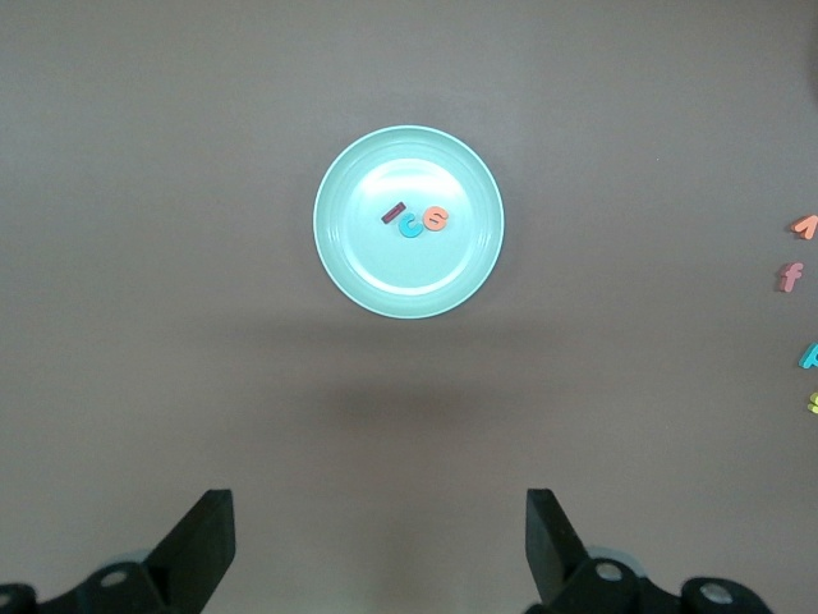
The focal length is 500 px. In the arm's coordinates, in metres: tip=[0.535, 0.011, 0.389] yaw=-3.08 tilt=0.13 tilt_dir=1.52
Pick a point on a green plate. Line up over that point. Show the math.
Green plate: pixel (399, 275)
Spot straight below the gripper: (408, 294)
Gap right in the image ≈ -0.010 m
Gap up in the image ≈ 0.020 m
Image right, in the arm's axes = (cos(yaw), sin(yaw)) = (cos(-3.08), sin(-3.08)) = (-0.998, -0.062)
Image up, in the arm's axes = (-sin(yaw), cos(yaw)) = (0.062, -0.998)
Move = gap right × image right + gap up × image up = -0.010 × (-0.998, -0.062) + 0.020 × (0.062, -0.998) = (0.011, -0.019) m
Goal = tip + move = (0.535, 0.011) + (0.011, -0.019) = (0.546, -0.008) m
Length of the move = √(0.011² + (-0.019)²) = 0.022 m
Lined up already (within 0.02 m)? 0.022 ≥ 0.02, so no
